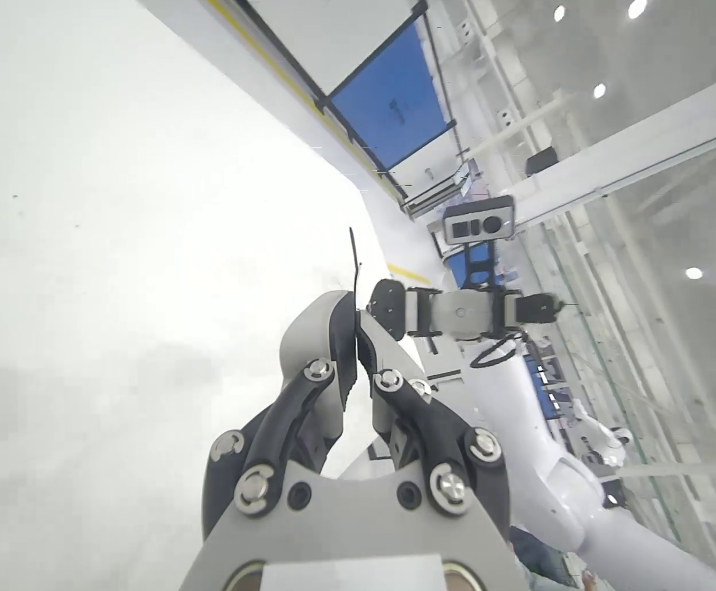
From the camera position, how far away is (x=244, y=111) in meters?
0.41

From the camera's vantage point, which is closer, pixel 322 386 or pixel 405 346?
pixel 322 386

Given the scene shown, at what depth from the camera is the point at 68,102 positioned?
20.1 centimetres

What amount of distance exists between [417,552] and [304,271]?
0.37 meters

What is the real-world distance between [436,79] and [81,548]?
3.22 metres

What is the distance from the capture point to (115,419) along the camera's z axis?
15.8 cm

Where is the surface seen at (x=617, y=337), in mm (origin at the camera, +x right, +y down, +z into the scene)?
(3653, 586, 3643)

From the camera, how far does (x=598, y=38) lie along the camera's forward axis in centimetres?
279.2

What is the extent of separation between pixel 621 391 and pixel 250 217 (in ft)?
17.32

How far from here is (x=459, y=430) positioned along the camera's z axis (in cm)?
7.4

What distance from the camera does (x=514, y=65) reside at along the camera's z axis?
3.71 m

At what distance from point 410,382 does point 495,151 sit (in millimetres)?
4755

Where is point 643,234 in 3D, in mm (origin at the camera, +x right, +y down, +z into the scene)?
(3654, -788, 3340)

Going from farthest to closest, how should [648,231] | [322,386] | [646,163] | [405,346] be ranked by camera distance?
[648,231] > [646,163] > [405,346] > [322,386]

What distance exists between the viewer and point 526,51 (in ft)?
12.19

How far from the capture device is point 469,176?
3745 mm

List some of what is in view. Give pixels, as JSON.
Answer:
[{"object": "tie", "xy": [356, 279]}]

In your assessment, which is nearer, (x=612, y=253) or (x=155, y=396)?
(x=155, y=396)
